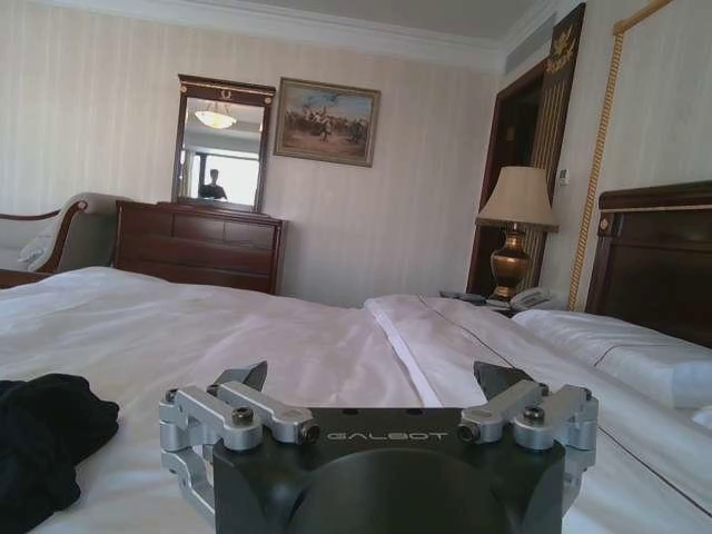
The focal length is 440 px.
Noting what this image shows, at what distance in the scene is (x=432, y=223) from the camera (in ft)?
11.940

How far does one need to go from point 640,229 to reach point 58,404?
75.49 inches

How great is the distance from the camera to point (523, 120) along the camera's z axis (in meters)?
3.403

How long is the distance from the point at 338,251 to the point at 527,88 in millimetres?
1839

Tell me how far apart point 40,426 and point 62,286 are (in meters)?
0.990

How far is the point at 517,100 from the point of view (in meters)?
3.220

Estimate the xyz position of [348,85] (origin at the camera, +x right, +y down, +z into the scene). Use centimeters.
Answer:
(-1.2, -148.7, 348.3)

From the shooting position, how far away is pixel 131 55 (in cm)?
335.8

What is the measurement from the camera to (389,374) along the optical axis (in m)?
0.887

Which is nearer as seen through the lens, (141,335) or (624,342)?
(141,335)

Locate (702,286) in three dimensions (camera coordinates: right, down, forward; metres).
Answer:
(1.131, 0.051, 1.386)

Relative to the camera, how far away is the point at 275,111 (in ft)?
11.361

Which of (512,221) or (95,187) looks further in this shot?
(95,187)

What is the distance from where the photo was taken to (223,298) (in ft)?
4.556

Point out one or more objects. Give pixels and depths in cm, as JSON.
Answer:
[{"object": "shirt", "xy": [50, 438], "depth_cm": 44.2}]

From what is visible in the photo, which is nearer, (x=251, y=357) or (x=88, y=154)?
(x=251, y=357)

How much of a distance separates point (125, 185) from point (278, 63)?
5.109 feet

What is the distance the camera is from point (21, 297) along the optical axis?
1.122 m
